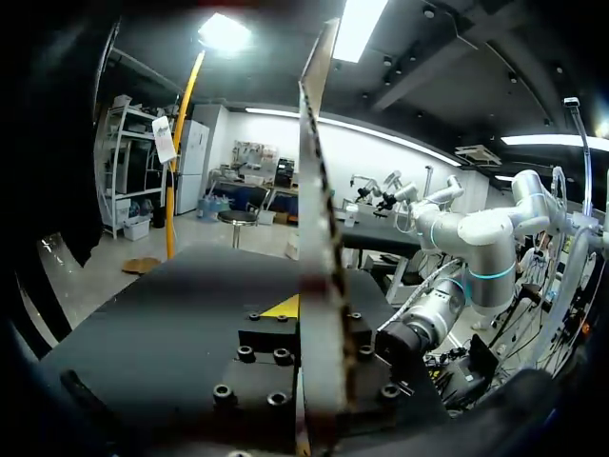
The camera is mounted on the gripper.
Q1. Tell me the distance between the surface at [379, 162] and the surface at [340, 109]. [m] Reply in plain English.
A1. I get 1.64 m.

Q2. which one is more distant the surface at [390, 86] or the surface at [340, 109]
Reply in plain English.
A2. The surface at [340, 109] is further.

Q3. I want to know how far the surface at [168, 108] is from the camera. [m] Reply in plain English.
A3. Approximately 2.54 m.

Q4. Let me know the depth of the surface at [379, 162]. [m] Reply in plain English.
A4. 4.68 m or so.

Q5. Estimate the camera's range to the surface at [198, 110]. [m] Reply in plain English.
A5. The depth is 3.86 m.

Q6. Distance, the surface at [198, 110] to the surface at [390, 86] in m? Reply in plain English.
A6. About 4.30 m, straight-line.

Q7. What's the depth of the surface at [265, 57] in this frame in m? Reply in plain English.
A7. I'd estimate 2.67 m.

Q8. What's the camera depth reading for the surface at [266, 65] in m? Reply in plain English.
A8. About 2.94 m from the camera.

